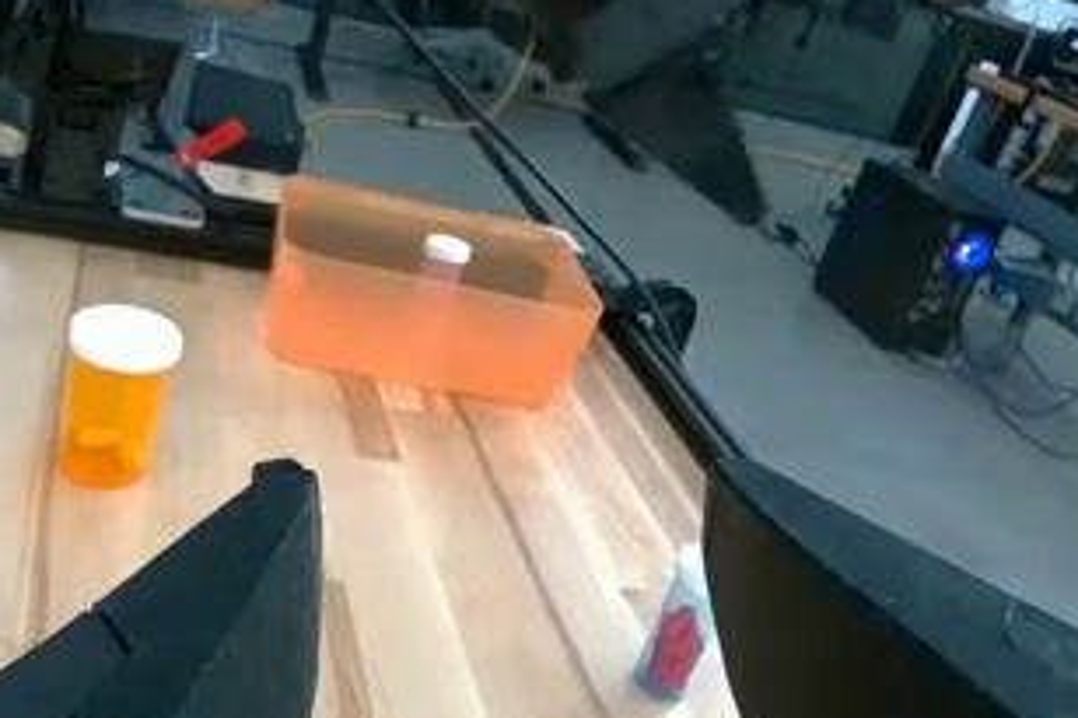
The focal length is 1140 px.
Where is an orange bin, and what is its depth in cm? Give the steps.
Location: (481, 334)
Edges: (273, 264), (592, 328)
Size in pixels = sqrt((592 - 273)^2 + (328 - 264)^2) = 325 px
Physical size: about 17.4 cm
Depth = focal length * physical size / size in pixels = 1140 * 17.4 / 325 = 61.0 cm
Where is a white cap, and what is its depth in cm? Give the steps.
Location: (124, 337)
Edges: (68, 339), (183, 339)
Size in pixels = 183 - 68 = 115 px
Physical size: about 4.6 cm
Depth = focal length * physical size / size in pixels = 1140 * 4.6 / 115 = 45.6 cm
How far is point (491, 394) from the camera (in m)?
0.634
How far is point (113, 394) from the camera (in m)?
0.456
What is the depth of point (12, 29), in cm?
66.1
